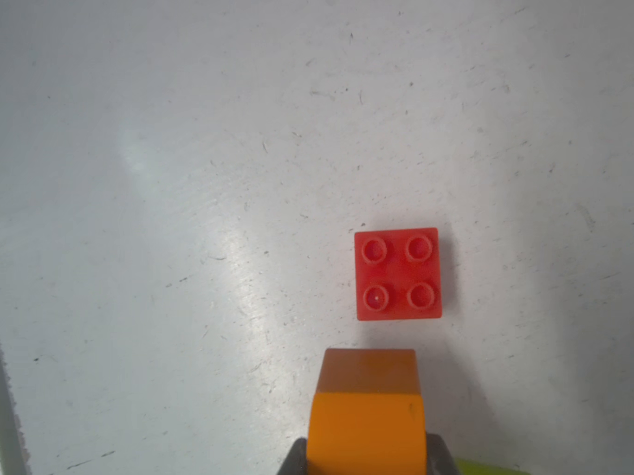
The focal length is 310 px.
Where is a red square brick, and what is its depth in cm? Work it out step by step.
Location: (398, 274)
Endpoints: (355, 276), (440, 272)
Apparent span = sqrt((440 - 355)^2 + (276 - 272)^2) = 85 px
Actual span ≈ 3.1 cm
Depth = focal length * actual span / apparent span = 310 * 3.1 / 85 = 11.3 cm
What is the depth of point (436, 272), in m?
0.113
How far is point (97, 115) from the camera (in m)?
0.152
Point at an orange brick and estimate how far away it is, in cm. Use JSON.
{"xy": [368, 441], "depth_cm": 7.8}
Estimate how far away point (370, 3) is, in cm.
14.1
